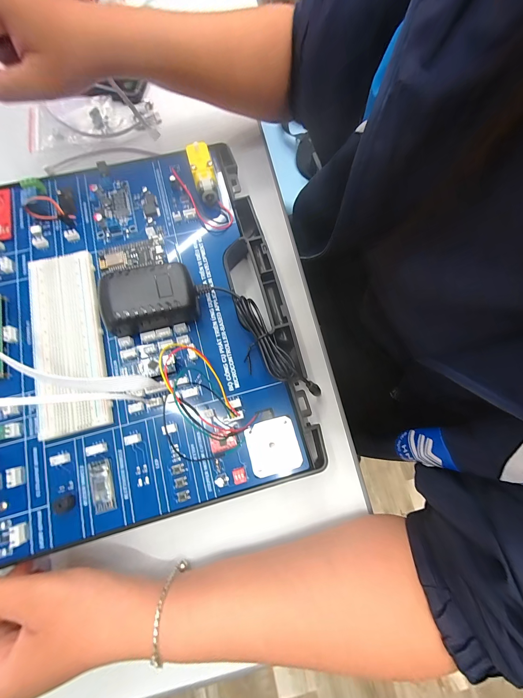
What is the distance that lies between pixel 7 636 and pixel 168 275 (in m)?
0.273

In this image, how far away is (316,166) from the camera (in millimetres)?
670

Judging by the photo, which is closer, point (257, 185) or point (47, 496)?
point (47, 496)

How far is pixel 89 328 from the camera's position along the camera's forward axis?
0.784 feet

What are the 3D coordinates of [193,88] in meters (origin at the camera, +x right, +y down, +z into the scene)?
(-0.069, -0.267, 0.276)

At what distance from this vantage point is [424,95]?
14.2 cm

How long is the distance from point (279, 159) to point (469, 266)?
2.200 feet

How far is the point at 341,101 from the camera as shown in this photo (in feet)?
0.723

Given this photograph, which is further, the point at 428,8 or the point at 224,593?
the point at 224,593

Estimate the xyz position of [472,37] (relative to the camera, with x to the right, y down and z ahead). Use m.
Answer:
(0.098, -0.144, 0.124)

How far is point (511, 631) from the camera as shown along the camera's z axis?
14.9 centimetres

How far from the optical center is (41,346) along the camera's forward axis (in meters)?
0.233

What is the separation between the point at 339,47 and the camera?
193 mm

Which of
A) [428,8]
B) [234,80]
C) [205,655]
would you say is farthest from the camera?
[234,80]

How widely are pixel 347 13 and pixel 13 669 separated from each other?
46.3 centimetres

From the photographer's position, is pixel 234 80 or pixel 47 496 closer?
pixel 47 496

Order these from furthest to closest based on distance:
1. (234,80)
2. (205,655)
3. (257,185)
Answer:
1. (257,185)
2. (234,80)
3. (205,655)

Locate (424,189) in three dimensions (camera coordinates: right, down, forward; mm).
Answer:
(105, -103, 173)

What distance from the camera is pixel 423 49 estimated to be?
13.8cm

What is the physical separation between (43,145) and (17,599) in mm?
459

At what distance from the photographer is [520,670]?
14.7cm

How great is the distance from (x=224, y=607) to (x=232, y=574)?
0.022 metres

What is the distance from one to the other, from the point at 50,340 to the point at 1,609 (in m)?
0.184
